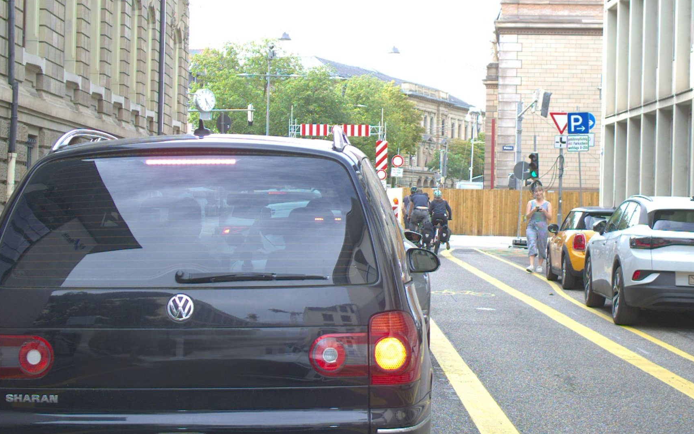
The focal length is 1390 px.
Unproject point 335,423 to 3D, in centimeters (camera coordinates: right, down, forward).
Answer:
(-4, 70, 475)

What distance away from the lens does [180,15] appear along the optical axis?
47.3 metres

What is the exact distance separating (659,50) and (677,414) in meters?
30.0

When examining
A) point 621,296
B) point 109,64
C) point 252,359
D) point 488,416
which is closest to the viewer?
point 252,359

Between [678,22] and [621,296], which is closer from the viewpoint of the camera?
[621,296]

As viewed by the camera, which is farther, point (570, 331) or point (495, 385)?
point (570, 331)

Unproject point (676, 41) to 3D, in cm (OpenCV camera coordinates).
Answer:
(875, -464, 3683)

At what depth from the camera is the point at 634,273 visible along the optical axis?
16846 mm

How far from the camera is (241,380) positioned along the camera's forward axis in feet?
15.6

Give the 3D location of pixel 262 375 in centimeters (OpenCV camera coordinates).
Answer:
(-29, 54, 477)

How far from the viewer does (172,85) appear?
47046 millimetres

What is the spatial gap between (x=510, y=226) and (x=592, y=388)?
48186mm

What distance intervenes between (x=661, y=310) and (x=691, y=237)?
1098mm

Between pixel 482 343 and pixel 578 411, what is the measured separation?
4.38 metres

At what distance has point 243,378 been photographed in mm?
4707

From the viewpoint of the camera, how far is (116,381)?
4.71 metres

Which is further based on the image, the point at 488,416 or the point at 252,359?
the point at 488,416

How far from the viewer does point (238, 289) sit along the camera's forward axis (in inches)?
299

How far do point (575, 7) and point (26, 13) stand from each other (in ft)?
138

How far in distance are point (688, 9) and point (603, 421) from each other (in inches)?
1139

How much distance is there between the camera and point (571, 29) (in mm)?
64059

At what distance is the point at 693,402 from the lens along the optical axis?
10.7m

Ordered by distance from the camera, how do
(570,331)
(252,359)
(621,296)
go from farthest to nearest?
(621,296) → (570,331) → (252,359)
